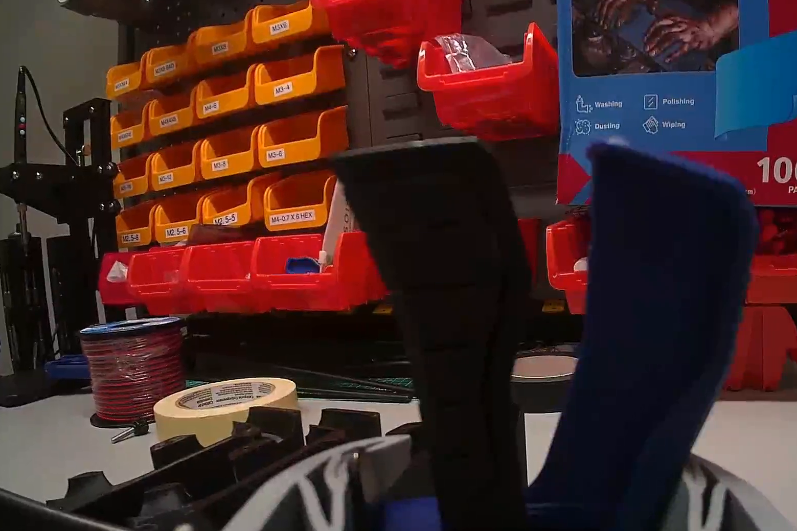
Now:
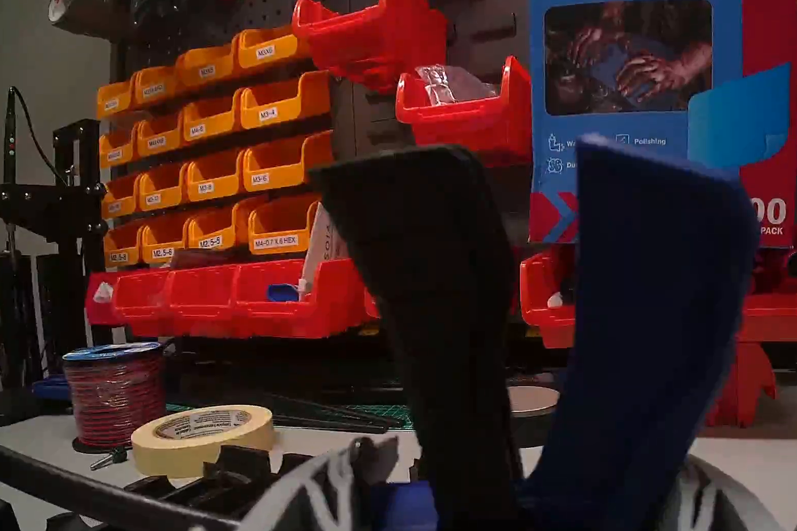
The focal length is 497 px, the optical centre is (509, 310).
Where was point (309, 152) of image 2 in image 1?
[325, 126]
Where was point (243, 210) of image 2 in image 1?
[258, 187]
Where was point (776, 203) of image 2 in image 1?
out of view
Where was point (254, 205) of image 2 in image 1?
[270, 181]
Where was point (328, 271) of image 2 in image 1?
[349, 243]
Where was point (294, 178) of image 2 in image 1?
[310, 152]
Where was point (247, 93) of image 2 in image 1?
[261, 69]
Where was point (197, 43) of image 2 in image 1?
[208, 22]
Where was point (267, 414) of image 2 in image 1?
[290, 385]
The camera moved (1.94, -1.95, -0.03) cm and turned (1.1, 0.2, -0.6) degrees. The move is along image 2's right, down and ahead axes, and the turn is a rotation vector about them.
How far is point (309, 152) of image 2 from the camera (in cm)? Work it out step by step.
Match in image 1: (325, 126)
Lens distortion: small
Corrected for the turn = (325, 126) rotated by (-1.1, -0.2, 0.6) degrees = (326, 135)
Disparity in x = 326 − 309 = 17 px
Pixels from centre = 326 − 509 = -183 px
Depth = (focal length × move right − pixels from centre × move ahead) ÷ disparity = (497 × 1.94 − (-183) × (-0.03)) ÷ 17 = (964.18 − 5.49) ÷ 17 = 958.69 ÷ 17 = 56.4 cm
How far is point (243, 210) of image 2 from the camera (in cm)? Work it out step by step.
Match in image 1: (258, 187)
Lens distortion: too large to triangulate
Depth by eye ≈ 59.0 cm
